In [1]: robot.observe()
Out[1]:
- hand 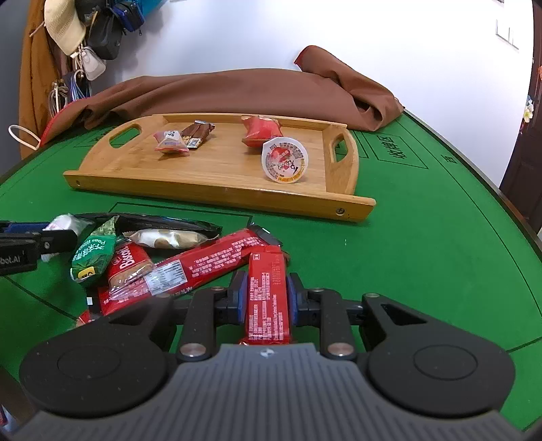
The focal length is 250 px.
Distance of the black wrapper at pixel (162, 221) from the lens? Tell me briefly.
7.7 inches.
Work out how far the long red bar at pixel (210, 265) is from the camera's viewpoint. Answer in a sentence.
Its depth is about 6.9 inches.
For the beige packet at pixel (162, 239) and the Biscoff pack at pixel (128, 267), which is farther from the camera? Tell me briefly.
the beige packet
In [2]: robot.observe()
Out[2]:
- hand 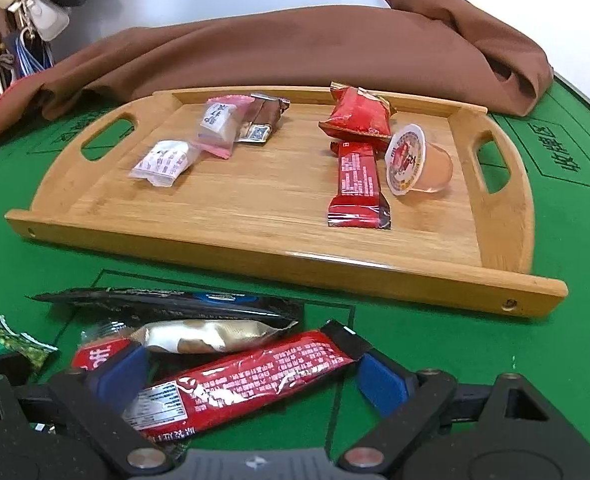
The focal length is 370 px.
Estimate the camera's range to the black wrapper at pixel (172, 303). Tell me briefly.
Somewhere near 6.0 inches.
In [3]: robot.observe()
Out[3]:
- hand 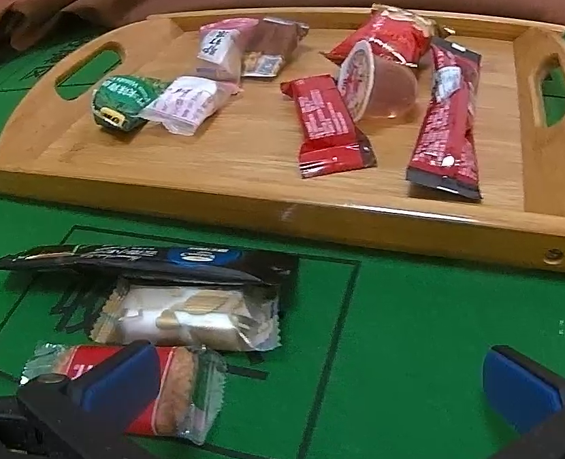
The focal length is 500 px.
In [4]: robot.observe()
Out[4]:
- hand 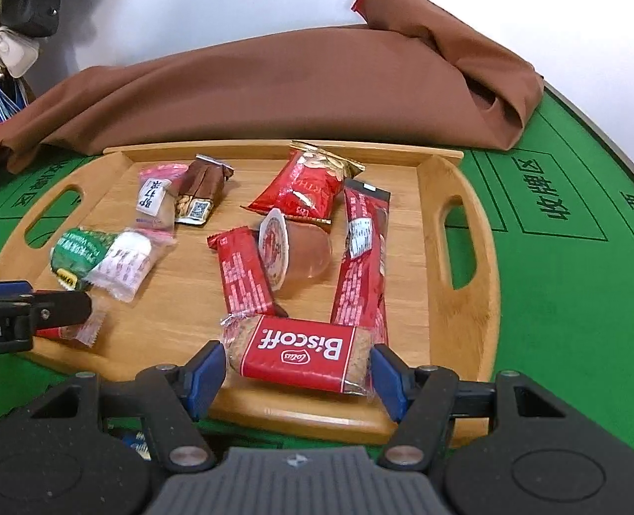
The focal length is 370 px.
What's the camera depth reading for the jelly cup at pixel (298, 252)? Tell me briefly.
Roughly 8.4 inches from the viewpoint.
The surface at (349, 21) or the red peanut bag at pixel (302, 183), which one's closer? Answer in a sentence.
The closer one is the red peanut bag at pixel (302, 183).
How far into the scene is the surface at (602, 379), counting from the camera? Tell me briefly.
6.7 inches or so.
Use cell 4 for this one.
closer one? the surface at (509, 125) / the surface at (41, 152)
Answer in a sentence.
The surface at (509, 125) is closer.
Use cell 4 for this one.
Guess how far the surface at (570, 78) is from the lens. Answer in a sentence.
The surface at (570, 78) sits about 27.7 inches away.
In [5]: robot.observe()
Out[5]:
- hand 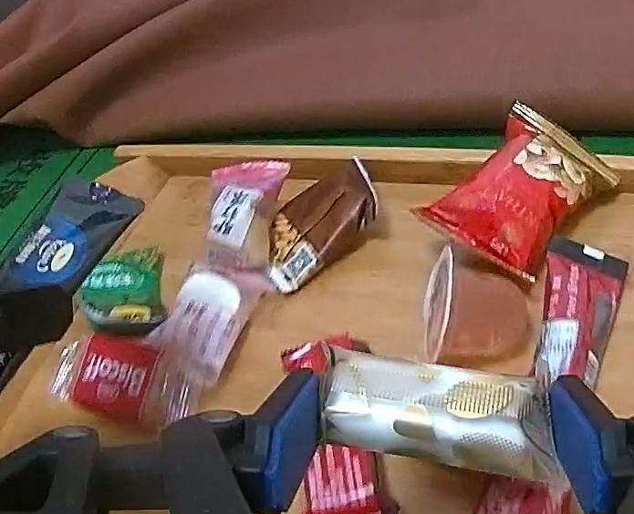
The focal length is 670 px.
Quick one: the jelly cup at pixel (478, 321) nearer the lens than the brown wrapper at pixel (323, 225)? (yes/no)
Yes
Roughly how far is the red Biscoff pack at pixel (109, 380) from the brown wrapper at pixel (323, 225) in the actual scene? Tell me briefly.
Around 5.0 inches, point to point.
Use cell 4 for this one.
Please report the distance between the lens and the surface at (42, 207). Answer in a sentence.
It's roughly 10.3 inches from the lens.
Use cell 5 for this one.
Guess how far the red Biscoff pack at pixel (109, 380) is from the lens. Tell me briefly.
About 11.6 inches.
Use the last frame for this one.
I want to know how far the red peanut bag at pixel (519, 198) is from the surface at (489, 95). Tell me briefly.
Close to 4.5 inches.
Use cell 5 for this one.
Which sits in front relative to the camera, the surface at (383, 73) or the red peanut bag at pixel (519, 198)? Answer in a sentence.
The red peanut bag at pixel (519, 198) is closest.
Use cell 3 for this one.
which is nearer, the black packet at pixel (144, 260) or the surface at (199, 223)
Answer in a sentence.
The black packet at pixel (144, 260) is closer.
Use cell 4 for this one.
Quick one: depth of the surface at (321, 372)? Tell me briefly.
Maybe 5.9 inches.
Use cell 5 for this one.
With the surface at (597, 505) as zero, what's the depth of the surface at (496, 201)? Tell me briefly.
by 7.7 inches
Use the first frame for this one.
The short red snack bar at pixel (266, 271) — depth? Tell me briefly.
Depth: 5.4 inches.
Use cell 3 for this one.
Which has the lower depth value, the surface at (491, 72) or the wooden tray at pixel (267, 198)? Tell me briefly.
Going with the wooden tray at pixel (267, 198).
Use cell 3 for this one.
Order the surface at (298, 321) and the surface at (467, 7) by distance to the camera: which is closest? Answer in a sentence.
It's the surface at (298, 321).
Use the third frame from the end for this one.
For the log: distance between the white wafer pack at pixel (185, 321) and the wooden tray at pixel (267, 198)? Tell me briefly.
Best guess: 2.4 inches.
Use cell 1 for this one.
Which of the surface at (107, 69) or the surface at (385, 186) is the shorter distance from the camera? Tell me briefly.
The surface at (385, 186), by the look of it.
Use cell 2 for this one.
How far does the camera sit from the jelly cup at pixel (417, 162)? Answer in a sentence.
The jelly cup at pixel (417, 162) sits about 8.5 inches away.
